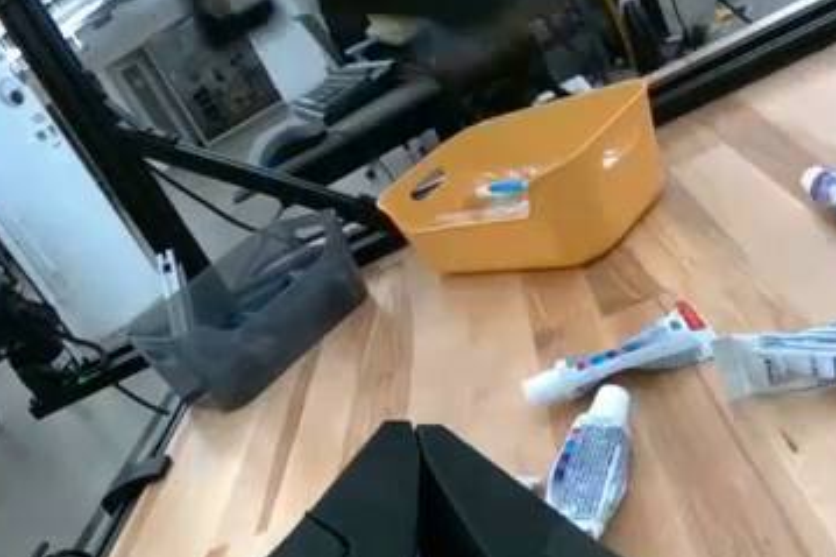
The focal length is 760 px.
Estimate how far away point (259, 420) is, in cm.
60.0
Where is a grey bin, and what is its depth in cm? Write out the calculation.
Position in the image: (220, 336)
Opposite edges: (167, 379), (348, 247)
Span in the image = sqrt((348 - 167)^2 + (379 - 247)^2) = 224 px
Real span: about 19.9 cm
Distance from the camera = focal length * real span / span in the image = 760 * 19.9 / 224 = 67.5 cm
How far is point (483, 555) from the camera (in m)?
0.07
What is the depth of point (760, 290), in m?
0.40
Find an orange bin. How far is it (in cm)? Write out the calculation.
Position in the image: (490, 220)
Opposite edges: (401, 228), (657, 158)
Span in the image = sqrt((657 - 401)^2 + (228 - 158)^2) = 265 px
Real span: about 20.5 cm
Distance from the camera = focal length * real span / span in the image = 760 * 20.5 / 265 = 58.8 cm
